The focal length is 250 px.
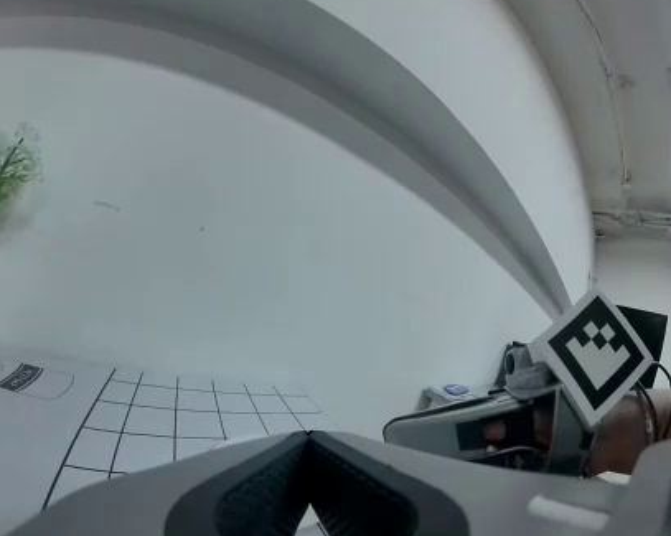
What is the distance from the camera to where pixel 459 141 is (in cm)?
61.8

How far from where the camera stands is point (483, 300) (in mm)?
997

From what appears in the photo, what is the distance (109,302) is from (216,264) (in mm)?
198

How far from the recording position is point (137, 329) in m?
0.34

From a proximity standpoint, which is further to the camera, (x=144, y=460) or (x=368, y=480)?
(x=144, y=460)

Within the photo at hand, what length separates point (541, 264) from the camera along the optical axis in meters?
1.29

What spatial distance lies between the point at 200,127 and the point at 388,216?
45.8 centimetres

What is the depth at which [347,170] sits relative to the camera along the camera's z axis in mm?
560

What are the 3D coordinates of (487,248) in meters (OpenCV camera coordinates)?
(0.625, -0.099, 0.969)

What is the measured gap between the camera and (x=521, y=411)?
0.407 ft

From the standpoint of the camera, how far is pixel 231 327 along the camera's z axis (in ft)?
1.43

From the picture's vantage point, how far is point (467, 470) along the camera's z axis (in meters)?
0.06

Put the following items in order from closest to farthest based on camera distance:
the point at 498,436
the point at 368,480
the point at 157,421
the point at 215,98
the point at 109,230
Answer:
the point at 368,480 → the point at 498,436 → the point at 157,421 → the point at 109,230 → the point at 215,98

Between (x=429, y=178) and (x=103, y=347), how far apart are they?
881 millimetres

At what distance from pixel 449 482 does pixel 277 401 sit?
432 mm

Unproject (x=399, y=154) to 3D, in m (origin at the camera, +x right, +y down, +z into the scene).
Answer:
(0.171, -0.305, 0.649)

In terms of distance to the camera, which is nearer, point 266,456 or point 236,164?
point 266,456

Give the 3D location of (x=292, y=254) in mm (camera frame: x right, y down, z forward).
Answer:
(-86, -28, 500)

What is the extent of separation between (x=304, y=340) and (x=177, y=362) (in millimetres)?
267

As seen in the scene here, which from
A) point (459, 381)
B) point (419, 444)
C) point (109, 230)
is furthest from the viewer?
point (459, 381)

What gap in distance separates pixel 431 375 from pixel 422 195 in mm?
613

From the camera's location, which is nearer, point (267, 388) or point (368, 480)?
point (368, 480)

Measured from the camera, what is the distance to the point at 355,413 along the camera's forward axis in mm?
632
